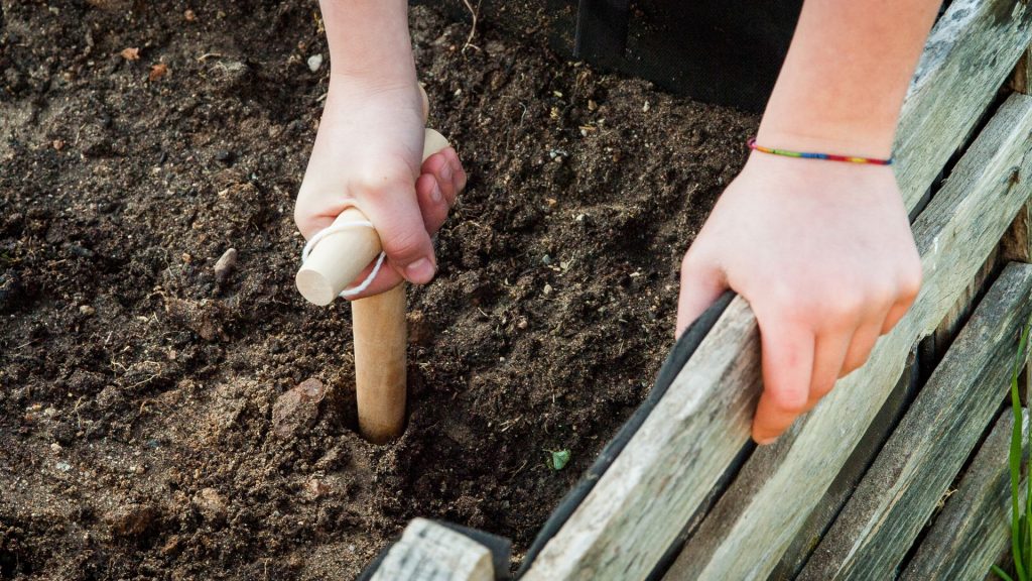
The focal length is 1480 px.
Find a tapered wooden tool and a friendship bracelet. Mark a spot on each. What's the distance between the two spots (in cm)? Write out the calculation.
Tapered wooden tool: pixel (367, 316), depth ≈ 64.9 cm
Friendship bracelet: pixel (817, 155), depth ≈ 49.4 cm
Offset across the image ≈ 17.6 cm
Depth offset = 64.9 − 49.4 = 15.5 cm
Distance = √(offset across the image² + depth offset²) = √(17.6² + 15.5²) = 23.5 cm
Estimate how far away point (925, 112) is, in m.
0.563
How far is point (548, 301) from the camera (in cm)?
77.6
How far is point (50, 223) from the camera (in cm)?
80.9
